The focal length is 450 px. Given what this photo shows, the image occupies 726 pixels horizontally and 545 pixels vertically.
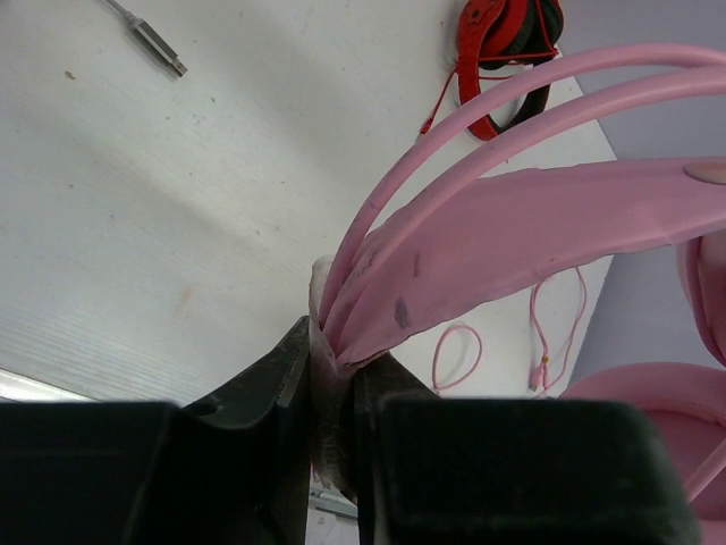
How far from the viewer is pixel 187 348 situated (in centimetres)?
39.7

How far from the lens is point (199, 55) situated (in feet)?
1.232

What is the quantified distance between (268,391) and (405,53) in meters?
0.509

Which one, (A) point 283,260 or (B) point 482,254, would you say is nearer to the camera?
(B) point 482,254

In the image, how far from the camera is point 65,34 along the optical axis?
319 millimetres

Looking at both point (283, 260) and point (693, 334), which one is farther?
point (693, 334)

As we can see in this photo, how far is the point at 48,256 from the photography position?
0.328 meters

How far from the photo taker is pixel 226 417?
0.228 ft

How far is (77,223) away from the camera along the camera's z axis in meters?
0.337

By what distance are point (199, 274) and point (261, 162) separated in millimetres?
119

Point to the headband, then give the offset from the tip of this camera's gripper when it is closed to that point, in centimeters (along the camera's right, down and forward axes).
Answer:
[511, 250], offset (3.8, -2.2, -5.8)

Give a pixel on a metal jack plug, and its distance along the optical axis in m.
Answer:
(153,40), 0.342 m

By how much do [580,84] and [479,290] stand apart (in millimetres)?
791

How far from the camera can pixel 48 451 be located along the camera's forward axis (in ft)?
0.105

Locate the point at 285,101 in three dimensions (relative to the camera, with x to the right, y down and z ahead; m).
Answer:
(-0.066, -0.168, 0.427)

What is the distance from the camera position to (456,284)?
0.307 ft

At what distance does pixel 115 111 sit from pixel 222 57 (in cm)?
10.5

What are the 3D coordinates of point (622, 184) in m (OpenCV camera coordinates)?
(0.054, -0.019, 0.089)

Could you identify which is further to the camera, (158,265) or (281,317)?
(281,317)
